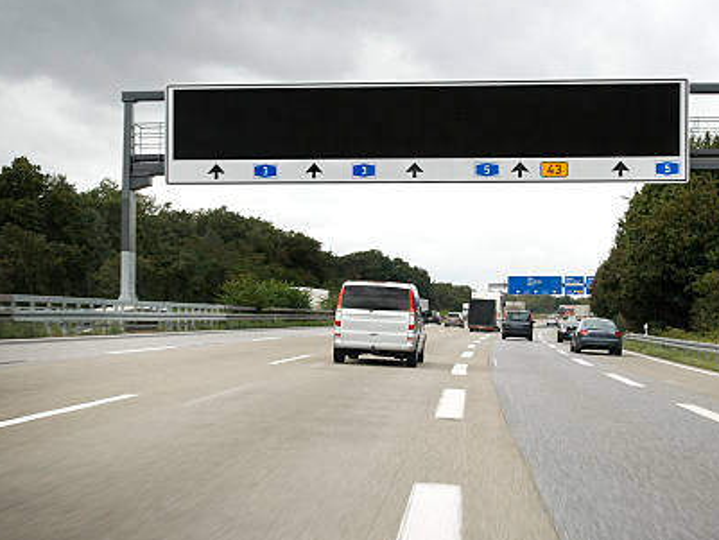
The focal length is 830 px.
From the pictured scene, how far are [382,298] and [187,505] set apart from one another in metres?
13.3

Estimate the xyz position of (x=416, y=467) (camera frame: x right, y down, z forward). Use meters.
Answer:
(0.43, 1.47, 6.14)

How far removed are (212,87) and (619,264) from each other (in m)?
32.6

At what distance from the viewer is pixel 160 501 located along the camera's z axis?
193 inches

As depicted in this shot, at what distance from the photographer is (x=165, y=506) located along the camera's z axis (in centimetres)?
476

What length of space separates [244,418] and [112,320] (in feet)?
66.3

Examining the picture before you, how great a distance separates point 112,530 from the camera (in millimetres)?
4258

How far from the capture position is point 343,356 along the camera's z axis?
59.4 feet

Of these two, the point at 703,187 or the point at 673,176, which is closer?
the point at 673,176

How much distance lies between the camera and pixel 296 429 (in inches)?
311

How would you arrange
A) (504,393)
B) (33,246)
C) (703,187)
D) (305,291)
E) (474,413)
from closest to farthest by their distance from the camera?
(474,413) → (504,393) → (703,187) → (305,291) → (33,246)

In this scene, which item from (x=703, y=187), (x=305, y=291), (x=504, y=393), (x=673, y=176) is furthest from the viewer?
(x=305, y=291)

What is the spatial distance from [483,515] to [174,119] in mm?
21836

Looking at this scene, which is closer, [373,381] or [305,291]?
[373,381]

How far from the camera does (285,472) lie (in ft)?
19.1

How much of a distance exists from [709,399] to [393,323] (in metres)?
7.31

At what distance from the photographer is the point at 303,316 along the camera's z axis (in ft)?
181

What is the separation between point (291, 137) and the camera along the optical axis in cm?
2383

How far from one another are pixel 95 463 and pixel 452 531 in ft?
9.55

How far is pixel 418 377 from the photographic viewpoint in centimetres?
1500

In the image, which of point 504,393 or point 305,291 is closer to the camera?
point 504,393

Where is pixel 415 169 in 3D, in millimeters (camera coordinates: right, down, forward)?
(1552, -2793, 22975)

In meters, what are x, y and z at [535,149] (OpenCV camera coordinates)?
(4.78, -3.27, 22.20)
